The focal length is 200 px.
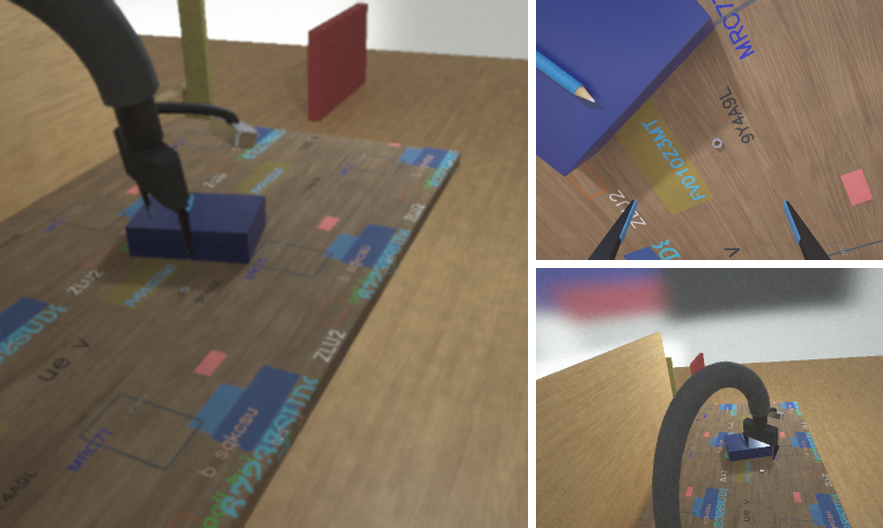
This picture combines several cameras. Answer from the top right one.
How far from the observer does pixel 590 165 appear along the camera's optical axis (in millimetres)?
241

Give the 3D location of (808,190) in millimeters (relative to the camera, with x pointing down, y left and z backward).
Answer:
(69, -112, -228)

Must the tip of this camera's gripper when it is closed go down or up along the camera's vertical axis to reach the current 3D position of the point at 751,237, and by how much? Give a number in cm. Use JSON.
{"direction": "down", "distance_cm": 8.7}

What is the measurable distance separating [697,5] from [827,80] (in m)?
0.13

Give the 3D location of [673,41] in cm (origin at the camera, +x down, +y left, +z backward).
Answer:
(-6.0, 2.5, -13.8)

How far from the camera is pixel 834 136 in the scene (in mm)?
204

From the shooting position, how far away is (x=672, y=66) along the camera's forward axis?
16.9cm

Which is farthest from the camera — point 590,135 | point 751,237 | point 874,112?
point 751,237

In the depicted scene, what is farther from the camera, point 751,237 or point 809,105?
point 751,237

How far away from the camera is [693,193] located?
0.24 metres

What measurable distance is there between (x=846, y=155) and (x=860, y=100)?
0.06m

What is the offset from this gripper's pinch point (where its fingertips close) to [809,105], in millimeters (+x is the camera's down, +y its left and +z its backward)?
(-74, -96, -57)

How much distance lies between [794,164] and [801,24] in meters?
0.14

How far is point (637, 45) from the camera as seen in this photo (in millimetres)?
141

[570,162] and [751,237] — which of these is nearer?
[570,162]

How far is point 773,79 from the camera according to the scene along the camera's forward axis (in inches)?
7.48

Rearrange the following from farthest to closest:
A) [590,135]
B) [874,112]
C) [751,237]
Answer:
[751,237] > [874,112] > [590,135]

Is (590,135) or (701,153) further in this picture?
(701,153)

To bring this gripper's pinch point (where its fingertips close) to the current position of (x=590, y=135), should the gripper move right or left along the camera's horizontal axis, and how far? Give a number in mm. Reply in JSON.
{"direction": "left", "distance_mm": 100}

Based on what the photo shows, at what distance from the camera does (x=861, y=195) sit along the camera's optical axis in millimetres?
225

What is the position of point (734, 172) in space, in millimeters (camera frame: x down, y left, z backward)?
(49, -28, -228)

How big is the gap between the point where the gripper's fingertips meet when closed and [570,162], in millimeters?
132

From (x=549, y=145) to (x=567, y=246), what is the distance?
208 millimetres

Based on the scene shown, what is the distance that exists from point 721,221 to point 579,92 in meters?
0.21

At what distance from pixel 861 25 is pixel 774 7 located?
7.4 centimetres

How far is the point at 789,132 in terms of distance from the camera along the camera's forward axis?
207 mm

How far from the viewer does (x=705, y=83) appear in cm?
19.7
